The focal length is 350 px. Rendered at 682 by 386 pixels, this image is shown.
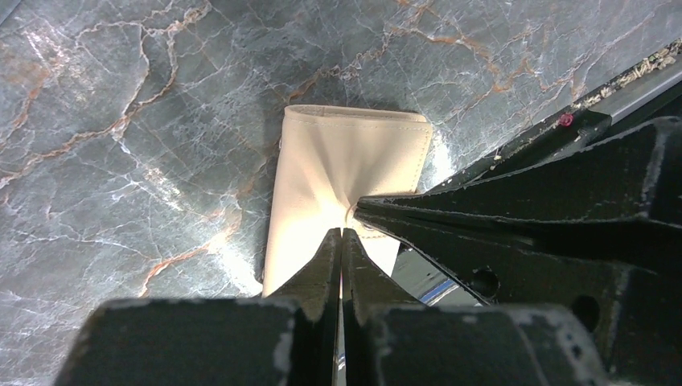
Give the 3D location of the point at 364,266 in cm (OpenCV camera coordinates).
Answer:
(0.5, 2.1, 10.2)

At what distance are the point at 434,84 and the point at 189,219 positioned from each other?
0.440 feet

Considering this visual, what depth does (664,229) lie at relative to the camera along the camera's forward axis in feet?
0.213

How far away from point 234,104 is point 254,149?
0.069 feet

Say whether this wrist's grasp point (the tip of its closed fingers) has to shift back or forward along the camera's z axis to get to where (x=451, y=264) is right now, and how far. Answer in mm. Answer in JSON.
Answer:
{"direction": "back", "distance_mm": 37}

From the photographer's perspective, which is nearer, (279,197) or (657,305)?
(657,305)

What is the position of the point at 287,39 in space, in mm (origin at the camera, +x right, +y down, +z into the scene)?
(-23, -60, 135)

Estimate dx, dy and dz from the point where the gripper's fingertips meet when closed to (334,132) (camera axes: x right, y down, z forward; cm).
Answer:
(-0.3, -4.6, 0.6)

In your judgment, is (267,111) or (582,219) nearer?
(582,219)

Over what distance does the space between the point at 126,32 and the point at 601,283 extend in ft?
0.481

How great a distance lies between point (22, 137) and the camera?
0.373 feet

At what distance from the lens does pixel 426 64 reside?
0.553 feet

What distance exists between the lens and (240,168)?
152mm

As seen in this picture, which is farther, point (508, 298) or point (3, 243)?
point (3, 243)

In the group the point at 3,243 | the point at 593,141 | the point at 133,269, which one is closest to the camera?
the point at 3,243

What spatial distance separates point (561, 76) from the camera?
0.708ft

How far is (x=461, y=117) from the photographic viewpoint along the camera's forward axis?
19.5 cm

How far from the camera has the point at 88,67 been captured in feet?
0.369

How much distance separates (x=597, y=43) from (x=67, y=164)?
11.23 inches

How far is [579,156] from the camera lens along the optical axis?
0.274ft

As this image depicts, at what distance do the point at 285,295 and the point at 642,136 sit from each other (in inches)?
3.24

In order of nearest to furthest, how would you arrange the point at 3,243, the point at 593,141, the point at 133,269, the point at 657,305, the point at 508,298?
the point at 657,305, the point at 508,298, the point at 3,243, the point at 133,269, the point at 593,141

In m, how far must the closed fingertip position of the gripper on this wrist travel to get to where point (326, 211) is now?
0.025

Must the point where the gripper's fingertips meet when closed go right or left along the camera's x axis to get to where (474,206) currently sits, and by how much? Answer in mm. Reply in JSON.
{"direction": "right", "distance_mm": 43}

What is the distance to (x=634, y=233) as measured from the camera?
0.229 feet

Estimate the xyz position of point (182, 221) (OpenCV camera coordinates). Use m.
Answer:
(-0.072, 0.012, 0.153)
